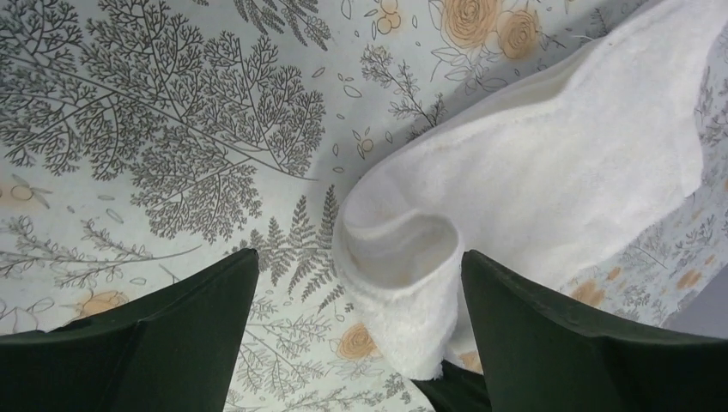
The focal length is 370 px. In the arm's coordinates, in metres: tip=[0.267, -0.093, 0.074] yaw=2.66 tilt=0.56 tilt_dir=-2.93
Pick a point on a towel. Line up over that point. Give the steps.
Towel: at (534, 184)
Spot straight below the gripper: (304, 185)
Offset right in the image: about 0.168 m
Offset up in the image: about -0.027 m
Image right, in the arm's axes = (cos(yaw), sin(yaw)) = (cos(2.66), sin(2.66)) = (-0.886, 0.463)
Image up, in the arm's axes = (-sin(yaw), cos(yaw)) = (-0.463, -0.886)
Move = offset right * image right + offset up * image up = 0.168 * (-0.886, 0.463) + (-0.027) * (-0.463, -0.886) = (-0.136, 0.102) m
New position = tip + move = (0.267, -0.093) + (-0.136, 0.102) = (0.131, 0.009) m
Distance to move = sqrt((-0.136)^2 + 0.102^2) = 0.170 m
Lined up to begin with (within 0.02 m)? 0.170 >= 0.02, so no
